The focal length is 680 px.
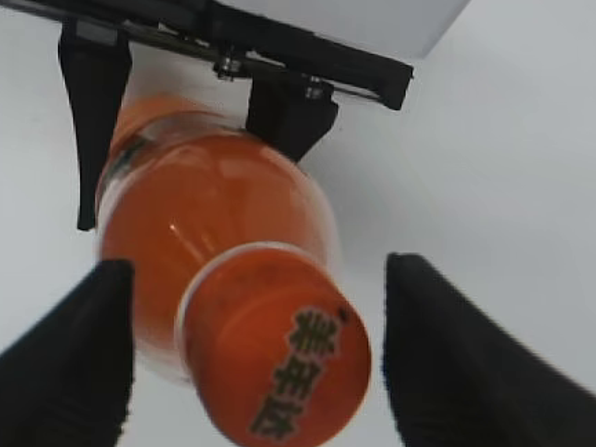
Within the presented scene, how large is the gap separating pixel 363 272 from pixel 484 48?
0.139m

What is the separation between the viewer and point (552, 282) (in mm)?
406

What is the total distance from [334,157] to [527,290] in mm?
141

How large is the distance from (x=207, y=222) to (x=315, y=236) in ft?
0.092

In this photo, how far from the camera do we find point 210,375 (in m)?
0.107

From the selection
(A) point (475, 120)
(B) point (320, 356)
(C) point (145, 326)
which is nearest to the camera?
(B) point (320, 356)

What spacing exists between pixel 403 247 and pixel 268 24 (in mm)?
195

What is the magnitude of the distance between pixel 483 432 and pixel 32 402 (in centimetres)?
5.0

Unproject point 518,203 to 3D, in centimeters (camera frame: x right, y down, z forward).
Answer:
(12.5, -1.2, 39.1)

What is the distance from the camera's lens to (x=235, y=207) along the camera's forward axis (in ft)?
0.448

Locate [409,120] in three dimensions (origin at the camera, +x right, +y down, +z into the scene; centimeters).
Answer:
(6.0, -5.6, 36.7)

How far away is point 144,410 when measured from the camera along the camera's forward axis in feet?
1.166

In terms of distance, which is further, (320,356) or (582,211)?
(582,211)

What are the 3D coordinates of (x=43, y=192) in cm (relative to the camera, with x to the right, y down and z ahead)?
(-12.2, -1.5, 32.0)

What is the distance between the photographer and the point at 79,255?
0.331 meters

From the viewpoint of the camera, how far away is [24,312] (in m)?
0.329

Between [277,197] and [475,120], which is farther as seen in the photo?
[475,120]

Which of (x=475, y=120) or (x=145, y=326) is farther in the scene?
(x=475, y=120)

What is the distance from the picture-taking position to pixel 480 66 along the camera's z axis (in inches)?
14.62

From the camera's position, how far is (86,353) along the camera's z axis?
0.091 metres

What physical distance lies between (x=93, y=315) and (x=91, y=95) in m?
0.151

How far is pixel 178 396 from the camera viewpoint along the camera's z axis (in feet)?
1.180

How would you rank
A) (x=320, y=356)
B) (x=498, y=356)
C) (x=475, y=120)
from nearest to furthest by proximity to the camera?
(x=498, y=356) < (x=320, y=356) < (x=475, y=120)
